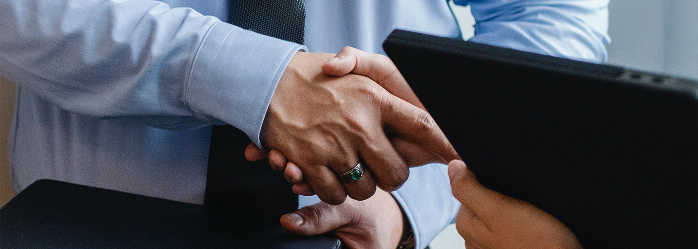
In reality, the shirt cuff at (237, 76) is 9.3 cm wide.
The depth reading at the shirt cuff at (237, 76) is 47.1 cm.
